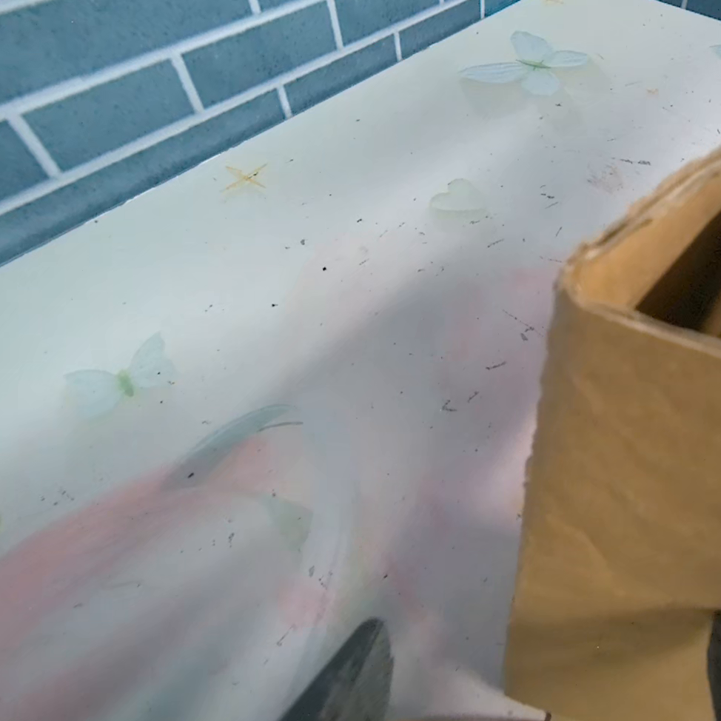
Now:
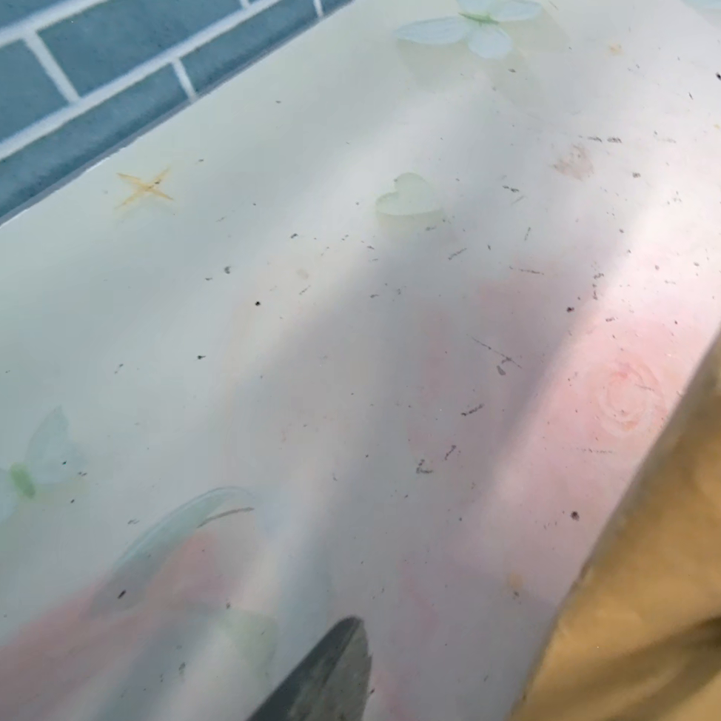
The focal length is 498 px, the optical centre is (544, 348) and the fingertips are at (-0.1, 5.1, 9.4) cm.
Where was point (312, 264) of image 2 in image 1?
[372, 243]
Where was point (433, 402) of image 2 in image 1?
[462, 356]
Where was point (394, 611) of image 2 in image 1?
[411, 515]
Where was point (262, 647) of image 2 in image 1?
[297, 529]
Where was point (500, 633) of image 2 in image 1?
[501, 545]
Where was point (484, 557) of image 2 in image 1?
[493, 484]
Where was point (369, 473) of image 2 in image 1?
[402, 406]
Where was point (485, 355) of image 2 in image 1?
[512, 324]
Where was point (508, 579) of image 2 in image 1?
[511, 503]
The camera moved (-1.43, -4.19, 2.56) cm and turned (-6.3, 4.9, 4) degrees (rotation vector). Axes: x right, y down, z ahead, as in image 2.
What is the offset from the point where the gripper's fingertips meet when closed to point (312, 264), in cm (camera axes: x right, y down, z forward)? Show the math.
Match in image 1: (372, 243)
Lens distortion: small
Corrected for the turn = (372, 243) rotated by (6.3, -4.9, -4) degrees = (307, 194)
Parallax in y = 194 - 264 = -70 px
Pixels from centre = 194 - 348 = -154 px
Depth = (focal length * move down - pixels from centre * move ahead) / parallax = (498 * (-4.19) - (-154) * 2.56) / (-70) = (-2086.62 - (-394.24)) / (-70) = -1692.38 / (-70) = 24.2 cm
Right of the camera ~ -11.3 cm
Down from the camera ~ -3.8 cm
From the fingertips = (right, down, depth) - fingertips = (-11.3, -3.8, 24.2) - (-0.1, 5.1, 9.4) = (-11.2, -8.9, 14.8) cm
Would the fingertips close on that exact spot? no
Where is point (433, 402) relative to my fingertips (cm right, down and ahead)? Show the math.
Match in image 1: (462, 356)
Lens distortion: small
Corrected for the turn = (462, 356) rotated by (6.3, -4.9, -4) degrees = (416, 308)
Parallax in y = 308 - 402 = -94 px
Pixels from centre = 308 - 348 = -40 px
Depth = (focal length * move down - pixels from centre * move ahead) / parallax = (498 * (-4.19) - (-40) * 2.56) / (-94) = (-2086.62 - (-102.4)) / (-94) = -1984.22 / (-94) = 21.1 cm
Right of the camera ~ -4.7 cm
Down from the camera ~ 2.1 cm
From the fingertips = (right, down, depth) - fingertips = (-4.7, 2.1, 21.1) - (-0.1, 5.1, 9.4) = (-4.6, -3.0, 11.7) cm
Would the fingertips close on that exact spot? no
